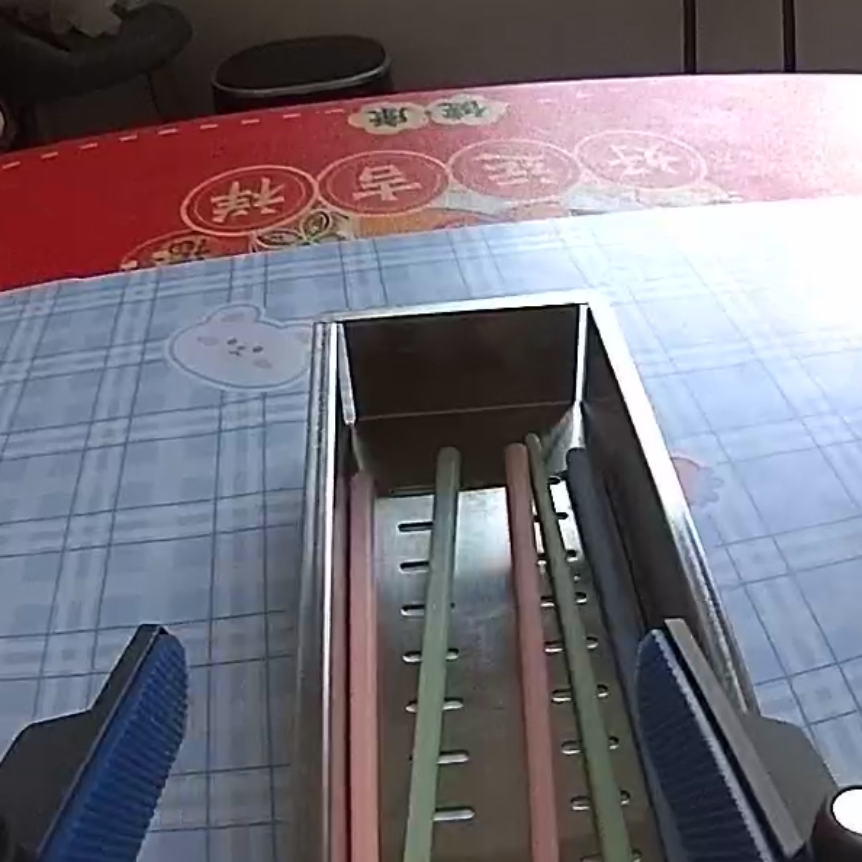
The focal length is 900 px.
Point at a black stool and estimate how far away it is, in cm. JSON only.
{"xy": [311, 66], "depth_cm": 108.2}
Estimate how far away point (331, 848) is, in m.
0.15
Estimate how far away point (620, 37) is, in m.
1.25
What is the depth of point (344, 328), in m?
0.29
